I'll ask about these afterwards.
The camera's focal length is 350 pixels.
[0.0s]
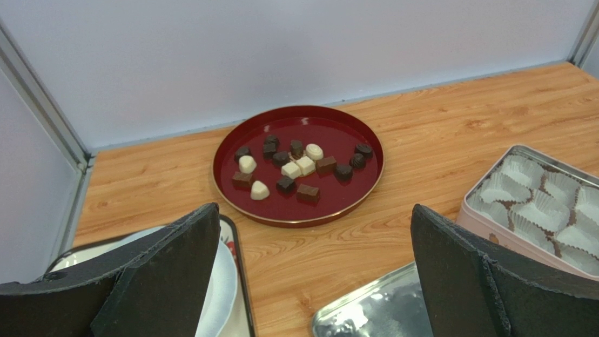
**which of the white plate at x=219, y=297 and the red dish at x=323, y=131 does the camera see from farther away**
The red dish

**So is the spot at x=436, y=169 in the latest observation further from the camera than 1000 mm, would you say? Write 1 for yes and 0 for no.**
0

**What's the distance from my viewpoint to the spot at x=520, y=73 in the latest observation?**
812 mm

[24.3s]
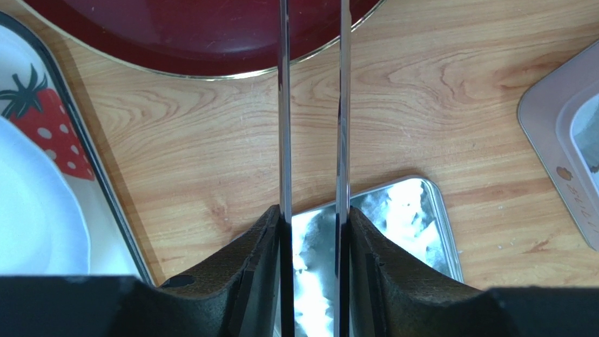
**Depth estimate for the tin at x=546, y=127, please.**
229 mm

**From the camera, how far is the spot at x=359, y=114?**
263 mm

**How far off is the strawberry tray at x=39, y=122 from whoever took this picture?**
264 mm

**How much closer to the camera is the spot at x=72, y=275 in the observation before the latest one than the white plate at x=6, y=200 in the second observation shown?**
200 mm

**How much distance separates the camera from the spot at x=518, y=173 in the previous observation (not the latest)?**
544 mm

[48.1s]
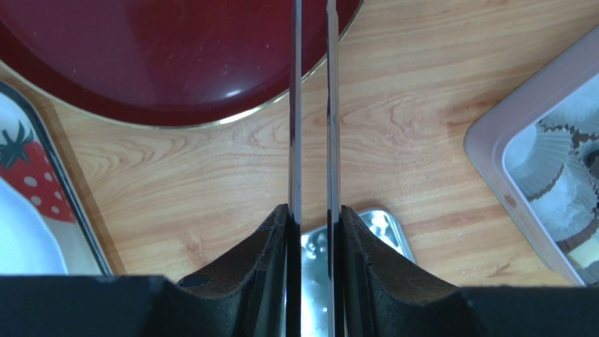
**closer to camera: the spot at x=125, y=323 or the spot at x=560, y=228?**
The spot at x=125, y=323

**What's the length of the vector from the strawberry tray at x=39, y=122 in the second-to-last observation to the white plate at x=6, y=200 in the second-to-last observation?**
68 mm

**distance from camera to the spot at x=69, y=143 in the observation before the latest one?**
269 mm

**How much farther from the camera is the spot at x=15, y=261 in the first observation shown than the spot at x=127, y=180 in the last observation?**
212 mm

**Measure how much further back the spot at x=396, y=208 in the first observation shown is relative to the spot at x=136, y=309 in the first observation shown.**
467 mm

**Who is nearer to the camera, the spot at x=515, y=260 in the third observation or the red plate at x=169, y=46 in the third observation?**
The red plate at x=169, y=46 in the third observation

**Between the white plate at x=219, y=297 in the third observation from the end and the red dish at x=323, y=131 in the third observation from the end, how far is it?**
384 mm

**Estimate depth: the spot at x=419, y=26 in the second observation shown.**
241 mm

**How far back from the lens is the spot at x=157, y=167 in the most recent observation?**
293 mm

